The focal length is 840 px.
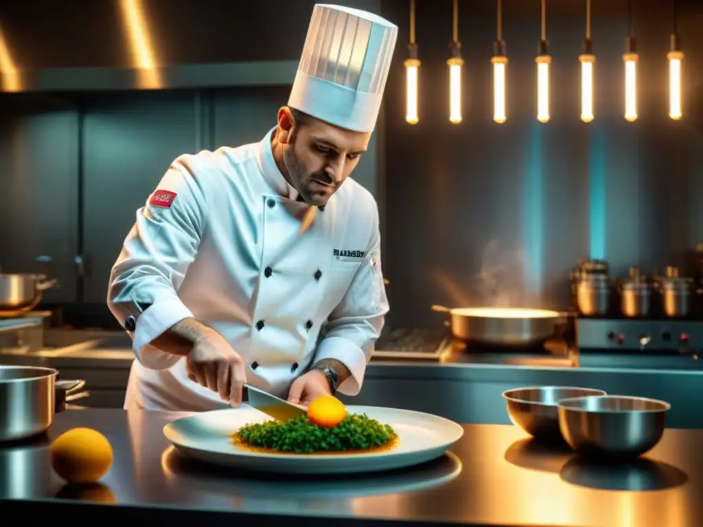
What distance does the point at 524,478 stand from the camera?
1.22 meters

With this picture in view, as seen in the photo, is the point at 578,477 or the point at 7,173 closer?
the point at 578,477

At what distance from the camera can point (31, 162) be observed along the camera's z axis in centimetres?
379

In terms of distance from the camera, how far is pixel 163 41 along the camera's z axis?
344 cm

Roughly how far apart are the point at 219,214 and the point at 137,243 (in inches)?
10.4

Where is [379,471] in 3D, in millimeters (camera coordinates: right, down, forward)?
(42, 306, 1240)

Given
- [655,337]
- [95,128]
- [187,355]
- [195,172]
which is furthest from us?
[95,128]

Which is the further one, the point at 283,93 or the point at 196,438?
the point at 283,93

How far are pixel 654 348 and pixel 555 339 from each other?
48 centimetres

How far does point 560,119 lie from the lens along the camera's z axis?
368cm

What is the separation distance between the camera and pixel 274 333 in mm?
2004

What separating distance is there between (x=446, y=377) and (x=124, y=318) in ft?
5.24

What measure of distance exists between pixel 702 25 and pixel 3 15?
2.97 meters

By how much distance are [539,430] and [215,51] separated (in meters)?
2.45

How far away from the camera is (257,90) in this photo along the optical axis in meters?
3.51

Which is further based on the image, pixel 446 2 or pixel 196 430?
pixel 446 2

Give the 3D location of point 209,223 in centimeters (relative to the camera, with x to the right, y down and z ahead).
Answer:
(-33, -9, 196)

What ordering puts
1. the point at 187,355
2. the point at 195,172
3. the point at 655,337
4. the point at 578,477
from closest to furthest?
the point at 578,477
the point at 187,355
the point at 195,172
the point at 655,337

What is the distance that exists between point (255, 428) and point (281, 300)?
0.67 meters

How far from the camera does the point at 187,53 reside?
3.43m

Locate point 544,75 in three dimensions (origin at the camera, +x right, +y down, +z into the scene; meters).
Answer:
(0.72, -0.70, 3.14)

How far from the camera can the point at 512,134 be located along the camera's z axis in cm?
372

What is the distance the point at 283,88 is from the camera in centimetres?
346
